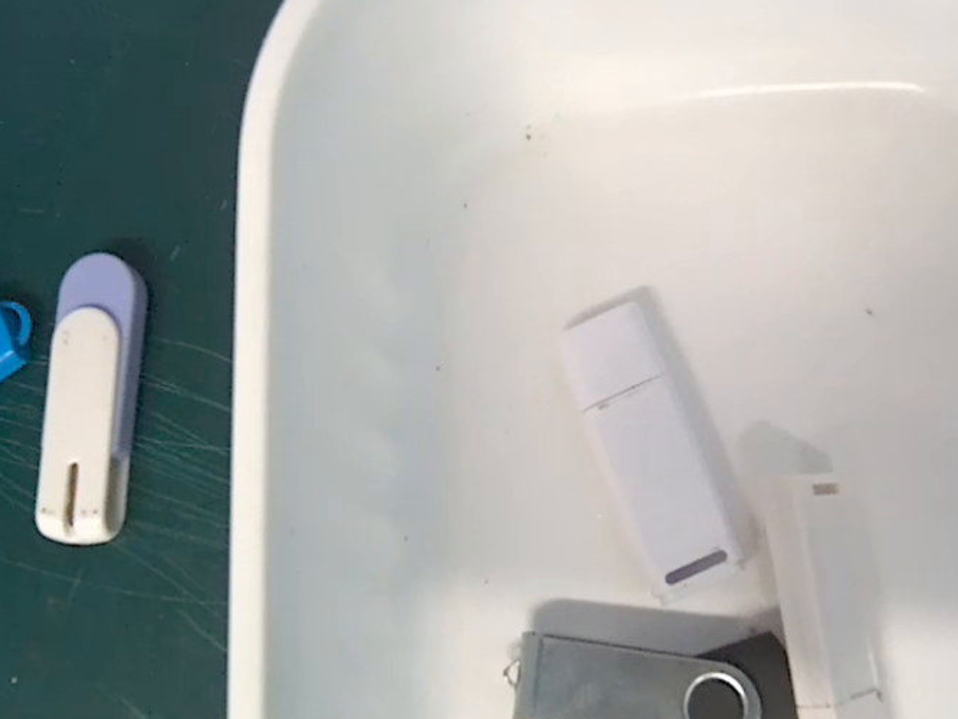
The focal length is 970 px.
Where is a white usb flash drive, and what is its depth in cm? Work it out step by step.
Pixel: (665, 476)
Edges: (595, 314), (710, 582)
Size in the image = √((710 - 595)² + (582 - 314)²) = 292 px
Real size ≈ 5.9 cm
Depth = focal length · real size / size in the image = 970 · 5.9 / 292 = 19.6 cm
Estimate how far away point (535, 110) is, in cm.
20.9
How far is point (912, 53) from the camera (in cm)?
19.8
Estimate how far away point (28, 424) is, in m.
0.23
